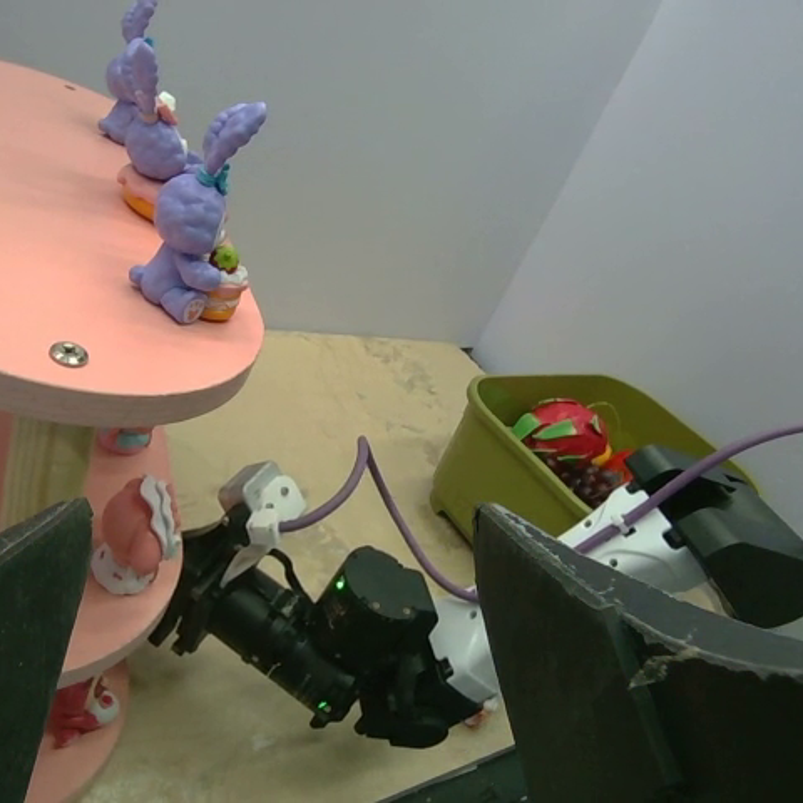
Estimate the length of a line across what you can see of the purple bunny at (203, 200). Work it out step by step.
Actual span ≈ 8.6 cm
Opposite edges: (163, 307), (240, 104)
Span in the image = √((240 - 163)² + (307 - 104)²) = 217 px
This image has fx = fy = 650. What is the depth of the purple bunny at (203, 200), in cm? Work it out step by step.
Depth = focal length × actual span / span in the image = 650 × 8.6 / 217 = 25.8 cm
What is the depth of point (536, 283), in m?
1.213
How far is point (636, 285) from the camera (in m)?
1.040
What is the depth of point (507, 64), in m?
0.958
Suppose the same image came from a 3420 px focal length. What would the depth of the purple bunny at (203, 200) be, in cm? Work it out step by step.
Depth = focal length × actual span / span in the image = 3420 × 8.6 / 217 = 135.5 cm
